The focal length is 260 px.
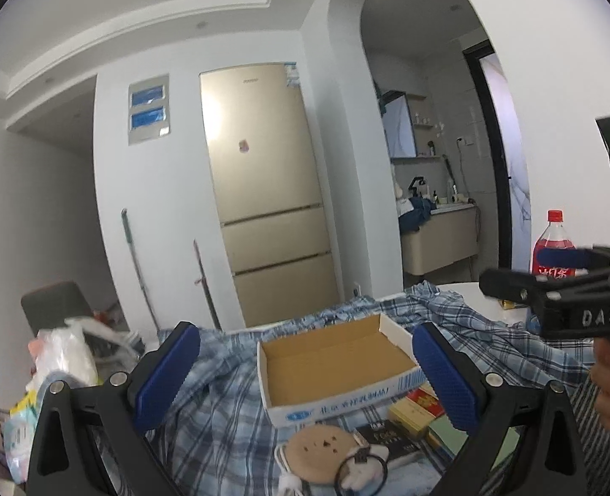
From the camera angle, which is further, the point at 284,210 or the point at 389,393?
the point at 284,210

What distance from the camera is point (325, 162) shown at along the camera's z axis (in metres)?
1.804

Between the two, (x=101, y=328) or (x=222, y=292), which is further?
(x=222, y=292)

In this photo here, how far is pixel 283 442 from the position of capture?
0.819 ft

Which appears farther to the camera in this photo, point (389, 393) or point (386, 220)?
point (386, 220)

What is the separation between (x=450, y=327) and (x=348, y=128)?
1.280 meters

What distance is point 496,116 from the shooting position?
140.8 cm

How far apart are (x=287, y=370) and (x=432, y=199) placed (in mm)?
2091

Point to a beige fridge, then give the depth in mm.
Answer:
[264,196], 1217 mm

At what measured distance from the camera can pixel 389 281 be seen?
1.559 meters

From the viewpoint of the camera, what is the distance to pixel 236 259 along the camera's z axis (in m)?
1.222

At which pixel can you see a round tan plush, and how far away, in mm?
(319, 450), 210 mm

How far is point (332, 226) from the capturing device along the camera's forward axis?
1882mm

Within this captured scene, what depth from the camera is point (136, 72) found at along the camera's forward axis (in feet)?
4.260

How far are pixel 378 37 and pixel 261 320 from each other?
230.2 centimetres

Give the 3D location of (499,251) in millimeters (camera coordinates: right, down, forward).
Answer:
(1612, 25, 1710)

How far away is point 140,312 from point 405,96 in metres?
2.754

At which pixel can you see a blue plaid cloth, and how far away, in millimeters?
(222, 407), 309 millimeters

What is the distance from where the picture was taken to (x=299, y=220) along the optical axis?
1.276 metres

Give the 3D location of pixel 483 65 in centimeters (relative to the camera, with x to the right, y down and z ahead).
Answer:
(143.6, -147.4, 132.1)

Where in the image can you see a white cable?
[290,488]
